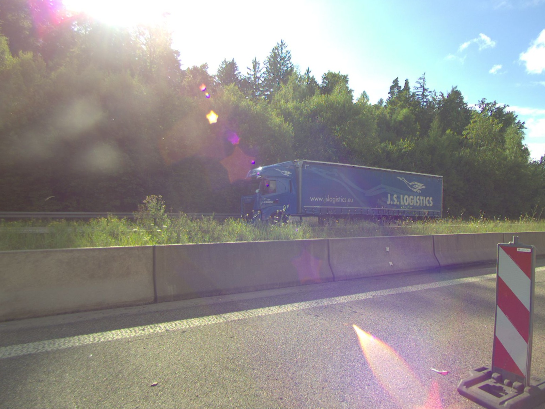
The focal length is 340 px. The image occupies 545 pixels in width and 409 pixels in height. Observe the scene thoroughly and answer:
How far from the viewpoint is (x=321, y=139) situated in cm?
3256

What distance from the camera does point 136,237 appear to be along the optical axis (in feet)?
18.2

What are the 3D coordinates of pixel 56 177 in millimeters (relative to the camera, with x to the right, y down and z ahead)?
(-14502, -1747, 23015)

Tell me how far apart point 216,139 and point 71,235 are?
23404 millimetres

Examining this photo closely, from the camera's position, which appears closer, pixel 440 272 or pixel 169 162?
pixel 440 272

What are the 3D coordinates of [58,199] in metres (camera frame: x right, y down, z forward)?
(-14.63, -0.32, 23.47)

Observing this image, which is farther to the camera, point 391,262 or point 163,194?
point 163,194

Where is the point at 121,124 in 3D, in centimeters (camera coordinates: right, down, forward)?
(-1082, -554, 2451)

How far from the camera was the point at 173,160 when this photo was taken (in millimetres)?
26669

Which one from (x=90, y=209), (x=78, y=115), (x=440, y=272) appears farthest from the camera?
(x=90, y=209)

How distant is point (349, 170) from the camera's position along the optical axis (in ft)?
72.0

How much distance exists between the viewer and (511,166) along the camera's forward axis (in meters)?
49.7

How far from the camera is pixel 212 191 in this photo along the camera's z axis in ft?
92.2

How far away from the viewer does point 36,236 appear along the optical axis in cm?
561

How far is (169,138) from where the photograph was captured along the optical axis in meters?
26.1

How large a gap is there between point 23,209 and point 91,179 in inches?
171

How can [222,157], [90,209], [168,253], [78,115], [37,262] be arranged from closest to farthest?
[37,262] < [168,253] < [78,115] < [90,209] < [222,157]

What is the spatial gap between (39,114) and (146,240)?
2142 cm

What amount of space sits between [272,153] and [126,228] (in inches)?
960

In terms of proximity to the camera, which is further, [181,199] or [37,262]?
[181,199]

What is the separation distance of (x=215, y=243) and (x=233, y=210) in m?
23.7

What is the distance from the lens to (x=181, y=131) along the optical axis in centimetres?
2982

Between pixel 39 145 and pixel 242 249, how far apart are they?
21.6 meters
